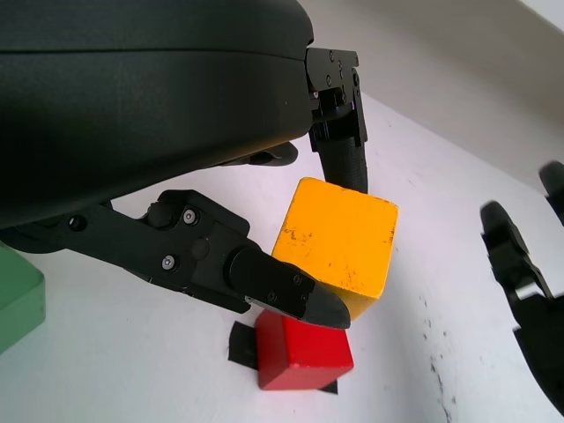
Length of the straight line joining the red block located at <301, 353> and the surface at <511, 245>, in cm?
16.1
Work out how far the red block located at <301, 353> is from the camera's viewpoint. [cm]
21.7
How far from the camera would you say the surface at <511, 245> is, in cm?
23.6
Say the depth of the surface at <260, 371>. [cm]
23.8
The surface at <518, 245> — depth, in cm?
23.5
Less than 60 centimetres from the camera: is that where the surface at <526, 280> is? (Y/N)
Y
